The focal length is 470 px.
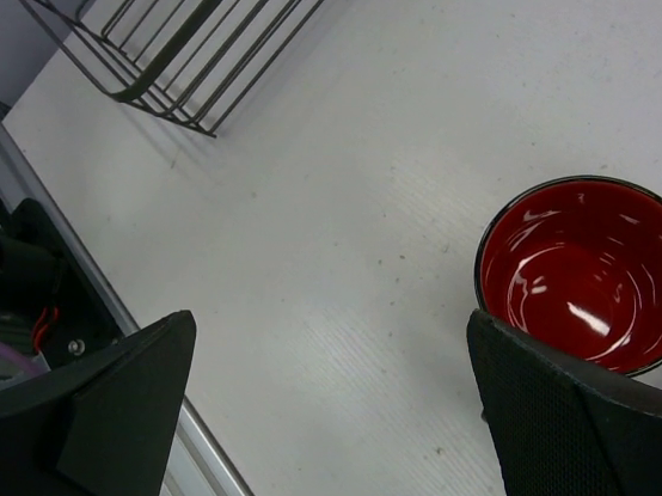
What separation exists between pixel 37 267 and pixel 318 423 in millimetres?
278

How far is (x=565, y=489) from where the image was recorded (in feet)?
0.28

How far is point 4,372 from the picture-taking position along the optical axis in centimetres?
42.8

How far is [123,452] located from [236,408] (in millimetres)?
248

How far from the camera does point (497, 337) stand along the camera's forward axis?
121 millimetres

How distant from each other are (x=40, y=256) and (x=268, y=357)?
23.2 centimetres

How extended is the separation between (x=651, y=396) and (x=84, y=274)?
1.444ft

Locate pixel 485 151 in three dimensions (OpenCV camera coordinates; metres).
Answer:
(0.103, -0.064, 0.313)

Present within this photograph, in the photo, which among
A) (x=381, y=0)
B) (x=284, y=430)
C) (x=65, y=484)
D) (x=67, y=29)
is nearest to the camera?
(x=65, y=484)

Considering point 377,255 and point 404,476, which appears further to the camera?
point 377,255

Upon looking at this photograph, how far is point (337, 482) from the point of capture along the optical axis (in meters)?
0.29

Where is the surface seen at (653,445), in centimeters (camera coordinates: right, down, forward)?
(4.4, 2.7, 6.3)

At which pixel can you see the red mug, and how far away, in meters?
[590, 275], 0.261 meters

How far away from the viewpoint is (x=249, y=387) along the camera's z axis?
1.092 ft

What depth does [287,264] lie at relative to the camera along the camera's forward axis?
1.142 feet

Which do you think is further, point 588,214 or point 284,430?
point 284,430

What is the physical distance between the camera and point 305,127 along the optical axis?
14.78 inches

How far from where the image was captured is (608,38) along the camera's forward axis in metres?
0.30
